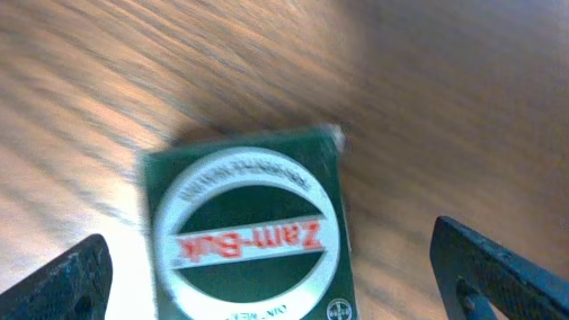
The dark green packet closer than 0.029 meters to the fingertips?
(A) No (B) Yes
(B) Yes
